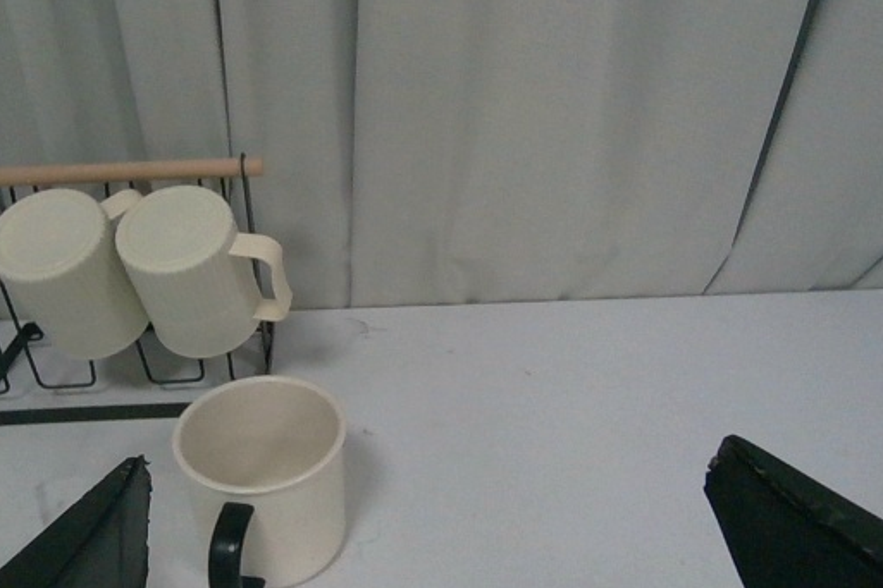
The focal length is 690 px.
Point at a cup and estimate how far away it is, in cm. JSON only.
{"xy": [260, 441], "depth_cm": 43.6}
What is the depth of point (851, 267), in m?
0.622
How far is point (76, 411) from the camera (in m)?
0.510
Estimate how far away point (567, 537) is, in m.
0.409
